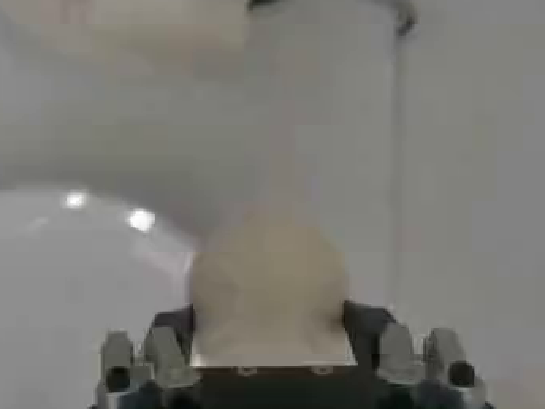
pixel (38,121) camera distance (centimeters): 40.1
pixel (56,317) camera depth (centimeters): 38.8
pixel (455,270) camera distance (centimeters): 51.5
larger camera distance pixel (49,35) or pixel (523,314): pixel (523,314)
